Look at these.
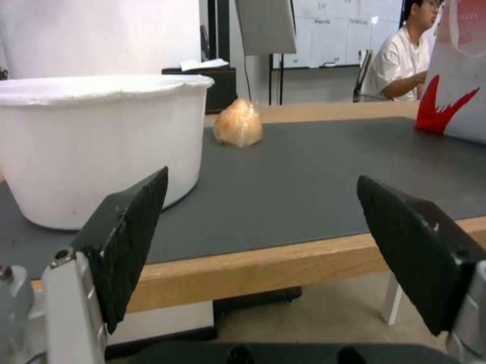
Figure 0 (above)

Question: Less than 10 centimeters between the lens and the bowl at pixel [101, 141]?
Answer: No

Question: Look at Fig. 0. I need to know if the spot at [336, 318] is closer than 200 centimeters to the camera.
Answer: Yes

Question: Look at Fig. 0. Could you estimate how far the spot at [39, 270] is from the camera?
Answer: That's 19.4 centimeters.

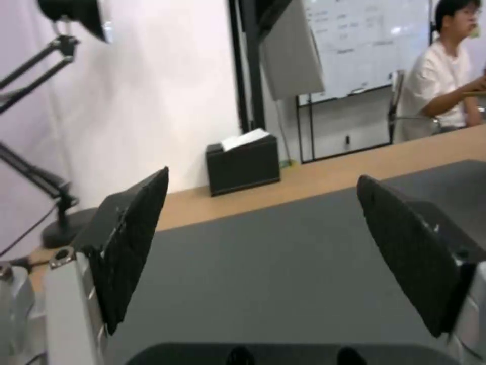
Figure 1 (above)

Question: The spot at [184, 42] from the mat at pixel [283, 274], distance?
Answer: It comes to 60.8 centimeters.

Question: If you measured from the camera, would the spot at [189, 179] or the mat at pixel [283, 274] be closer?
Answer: The mat at pixel [283, 274], by the look of it.

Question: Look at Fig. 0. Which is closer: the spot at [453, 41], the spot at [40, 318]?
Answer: It looks like the spot at [40, 318] is nearer.

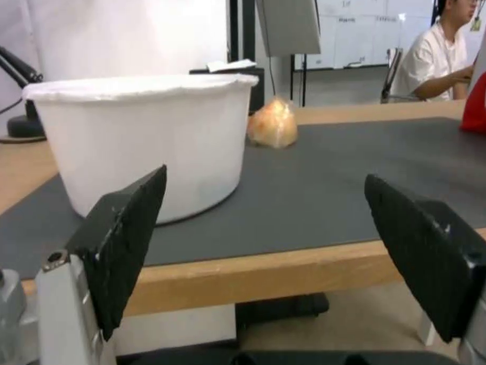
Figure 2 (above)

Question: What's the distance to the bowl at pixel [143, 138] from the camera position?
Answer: Looks like 21.5 centimeters.

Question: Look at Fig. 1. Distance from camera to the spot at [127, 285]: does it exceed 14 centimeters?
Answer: No

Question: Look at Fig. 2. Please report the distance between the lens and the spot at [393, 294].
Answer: Somewhere near 132.2 centimeters.

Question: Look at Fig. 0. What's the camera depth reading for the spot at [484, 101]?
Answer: Looks like 41.4 centimeters.

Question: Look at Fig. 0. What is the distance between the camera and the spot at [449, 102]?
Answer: 46.7 centimeters.

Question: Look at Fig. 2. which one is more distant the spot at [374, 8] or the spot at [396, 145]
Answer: I think the spot at [374, 8].

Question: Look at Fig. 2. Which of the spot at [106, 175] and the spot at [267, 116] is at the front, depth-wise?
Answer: The spot at [106, 175] is closer to the camera.

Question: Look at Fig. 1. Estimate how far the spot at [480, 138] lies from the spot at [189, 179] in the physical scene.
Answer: It's about 89.1 centimeters.

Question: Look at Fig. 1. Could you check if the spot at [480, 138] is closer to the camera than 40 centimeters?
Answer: No

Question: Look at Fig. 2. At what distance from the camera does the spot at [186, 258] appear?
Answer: Its depth is about 22.1 centimeters.

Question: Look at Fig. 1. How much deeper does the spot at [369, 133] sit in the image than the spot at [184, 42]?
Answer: Looks like 232.5 centimeters.

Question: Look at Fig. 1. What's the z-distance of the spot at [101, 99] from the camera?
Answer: 73.5 centimeters from the camera.

